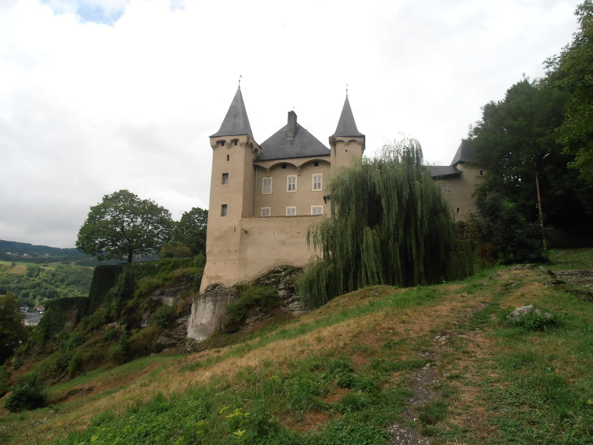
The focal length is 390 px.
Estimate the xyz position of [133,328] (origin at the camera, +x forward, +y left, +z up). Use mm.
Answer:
(30203, 12647, -8218)

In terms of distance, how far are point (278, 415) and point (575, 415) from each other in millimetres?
4502

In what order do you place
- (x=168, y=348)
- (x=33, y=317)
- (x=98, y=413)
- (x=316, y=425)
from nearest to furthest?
(x=316, y=425)
(x=98, y=413)
(x=168, y=348)
(x=33, y=317)

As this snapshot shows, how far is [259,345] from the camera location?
13258mm

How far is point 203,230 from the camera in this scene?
42844mm

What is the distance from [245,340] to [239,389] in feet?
41.5

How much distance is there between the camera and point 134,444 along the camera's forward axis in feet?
22.5

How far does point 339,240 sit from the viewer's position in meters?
18.8

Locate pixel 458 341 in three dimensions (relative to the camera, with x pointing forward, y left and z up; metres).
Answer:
(9.27, -3.87, -2.83)

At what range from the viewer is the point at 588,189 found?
25.3 metres

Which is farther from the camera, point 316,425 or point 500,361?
point 500,361

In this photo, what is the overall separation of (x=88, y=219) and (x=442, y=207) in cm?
3420

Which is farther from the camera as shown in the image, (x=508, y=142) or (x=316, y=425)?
(x=508, y=142)

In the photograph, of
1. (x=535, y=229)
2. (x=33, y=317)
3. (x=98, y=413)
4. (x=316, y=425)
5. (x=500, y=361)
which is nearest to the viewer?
(x=316, y=425)

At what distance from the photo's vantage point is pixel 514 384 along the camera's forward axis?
6719mm

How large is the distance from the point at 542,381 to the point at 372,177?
13260mm

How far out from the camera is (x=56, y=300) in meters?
35.7

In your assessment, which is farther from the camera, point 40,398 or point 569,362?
point 40,398

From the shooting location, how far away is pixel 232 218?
28.9 metres

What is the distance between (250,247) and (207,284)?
419cm

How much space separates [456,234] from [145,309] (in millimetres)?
23507

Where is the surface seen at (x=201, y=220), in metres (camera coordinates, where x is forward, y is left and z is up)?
(44.72, 10.87, 0.18)

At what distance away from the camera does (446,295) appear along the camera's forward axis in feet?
45.1
